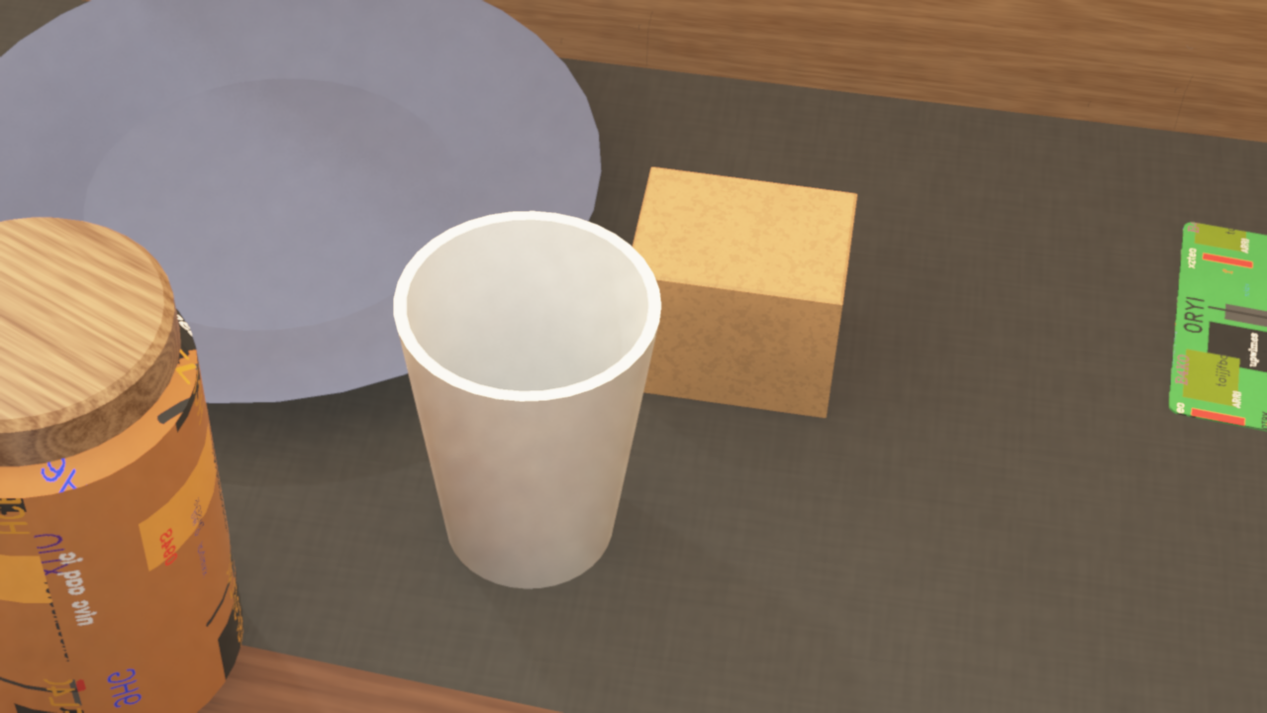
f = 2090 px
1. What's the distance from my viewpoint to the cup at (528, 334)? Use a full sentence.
From the look of it, the cup at (528, 334) is 56.9 cm from the camera.
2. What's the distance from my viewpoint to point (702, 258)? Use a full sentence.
From the look of it, point (702, 258) is 59.1 cm from the camera.
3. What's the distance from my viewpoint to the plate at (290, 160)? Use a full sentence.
From the look of it, the plate at (290, 160) is 68.2 cm from the camera.
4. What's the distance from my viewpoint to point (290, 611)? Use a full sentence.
From the look of it, point (290, 611) is 56.3 cm from the camera.
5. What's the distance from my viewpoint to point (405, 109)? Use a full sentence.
From the look of it, point (405, 109) is 70.2 cm from the camera.
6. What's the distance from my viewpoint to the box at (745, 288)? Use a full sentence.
From the look of it, the box at (745, 288) is 58.4 cm from the camera.
